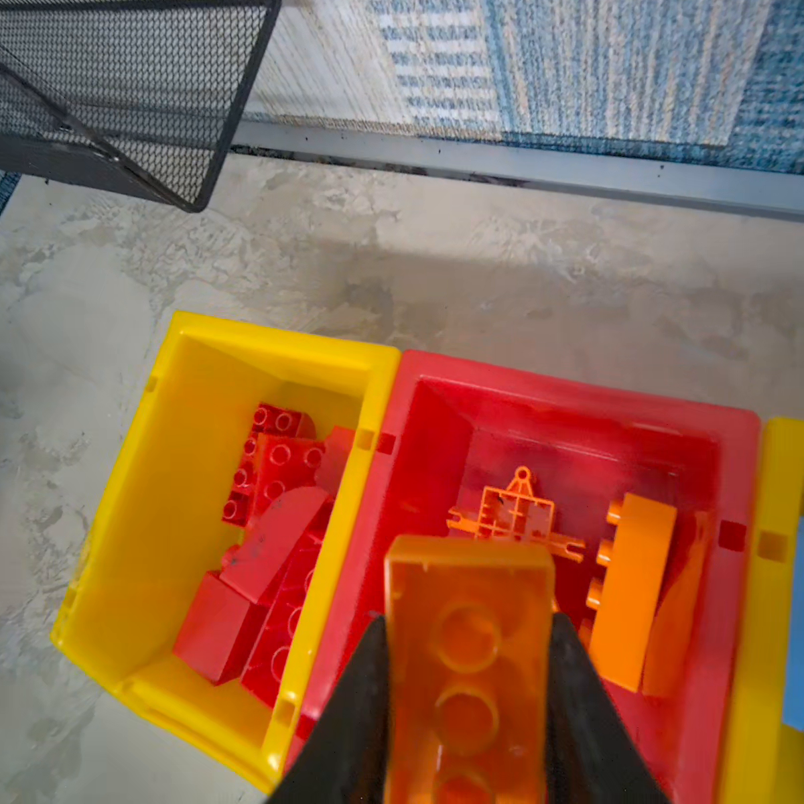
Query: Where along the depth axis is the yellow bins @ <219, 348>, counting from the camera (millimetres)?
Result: approximately 220 millimetres
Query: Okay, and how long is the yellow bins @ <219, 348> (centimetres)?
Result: approximately 18.3 centimetres
